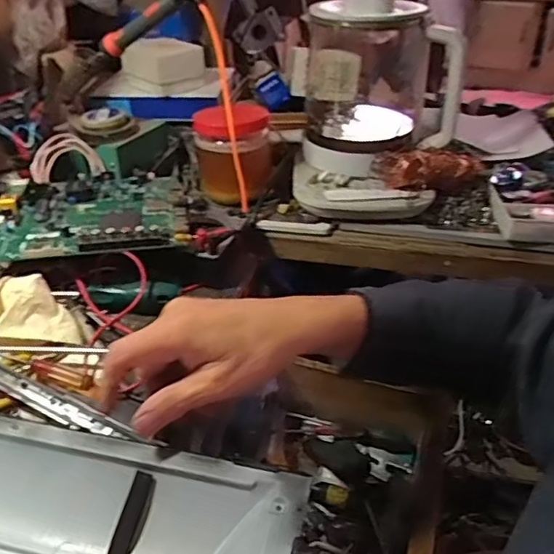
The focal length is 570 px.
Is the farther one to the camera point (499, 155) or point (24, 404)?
point (499, 155)

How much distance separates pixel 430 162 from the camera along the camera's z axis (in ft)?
2.137

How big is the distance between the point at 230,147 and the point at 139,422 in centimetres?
38.7

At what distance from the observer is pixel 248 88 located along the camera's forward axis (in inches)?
37.32

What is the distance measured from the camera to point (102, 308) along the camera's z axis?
22.15 inches

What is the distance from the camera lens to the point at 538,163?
71.4cm

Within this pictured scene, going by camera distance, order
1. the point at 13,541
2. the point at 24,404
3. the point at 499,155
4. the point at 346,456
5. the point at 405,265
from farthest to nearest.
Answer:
the point at 499,155, the point at 405,265, the point at 346,456, the point at 24,404, the point at 13,541

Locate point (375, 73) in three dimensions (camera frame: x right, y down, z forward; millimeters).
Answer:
(159, -329, 915)

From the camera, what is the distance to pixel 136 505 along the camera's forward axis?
0.373 metres

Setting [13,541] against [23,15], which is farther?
[23,15]

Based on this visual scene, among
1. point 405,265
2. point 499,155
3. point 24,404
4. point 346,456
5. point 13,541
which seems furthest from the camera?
point 499,155

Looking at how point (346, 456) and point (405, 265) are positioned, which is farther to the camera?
point (405, 265)

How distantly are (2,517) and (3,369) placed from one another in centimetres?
13.1

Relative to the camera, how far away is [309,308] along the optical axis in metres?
0.413

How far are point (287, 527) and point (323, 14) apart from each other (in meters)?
0.552

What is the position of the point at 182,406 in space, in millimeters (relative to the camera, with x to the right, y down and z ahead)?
(-63, 86, 376)

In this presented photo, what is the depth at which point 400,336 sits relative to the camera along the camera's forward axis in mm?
423

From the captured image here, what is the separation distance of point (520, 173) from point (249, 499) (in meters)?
0.525

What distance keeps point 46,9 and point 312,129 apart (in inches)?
15.78

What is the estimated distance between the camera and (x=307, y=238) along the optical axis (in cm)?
66.9

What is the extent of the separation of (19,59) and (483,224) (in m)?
0.633

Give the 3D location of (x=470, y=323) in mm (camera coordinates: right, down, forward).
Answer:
(152, 37, 444)

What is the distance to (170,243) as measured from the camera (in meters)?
0.568
